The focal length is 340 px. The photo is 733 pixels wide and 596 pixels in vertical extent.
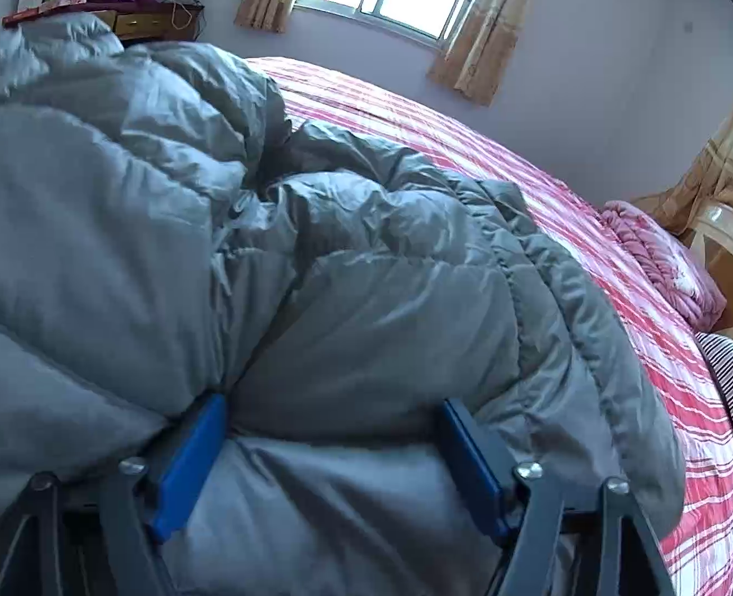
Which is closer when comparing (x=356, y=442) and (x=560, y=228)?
(x=356, y=442)

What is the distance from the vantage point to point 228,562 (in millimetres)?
61

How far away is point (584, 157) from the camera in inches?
73.71

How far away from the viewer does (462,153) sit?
68.8cm

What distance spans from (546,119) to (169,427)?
2432 mm

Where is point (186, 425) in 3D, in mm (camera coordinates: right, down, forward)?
(-50, 36, 81)

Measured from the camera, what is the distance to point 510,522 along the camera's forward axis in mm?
62

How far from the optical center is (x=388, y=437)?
0.356ft

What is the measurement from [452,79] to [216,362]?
2.165 metres

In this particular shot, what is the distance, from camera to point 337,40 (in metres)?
1.668

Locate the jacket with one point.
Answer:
[171,243]

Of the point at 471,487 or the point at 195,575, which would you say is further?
the point at 471,487

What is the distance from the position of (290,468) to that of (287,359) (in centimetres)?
3.4

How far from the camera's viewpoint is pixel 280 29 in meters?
1.547

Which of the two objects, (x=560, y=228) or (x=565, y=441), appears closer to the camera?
(x=565, y=441)

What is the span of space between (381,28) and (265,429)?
227.1 centimetres

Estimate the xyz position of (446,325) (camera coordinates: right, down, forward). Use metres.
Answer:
(0.029, 0.010, 0.121)

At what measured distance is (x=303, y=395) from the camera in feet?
0.339
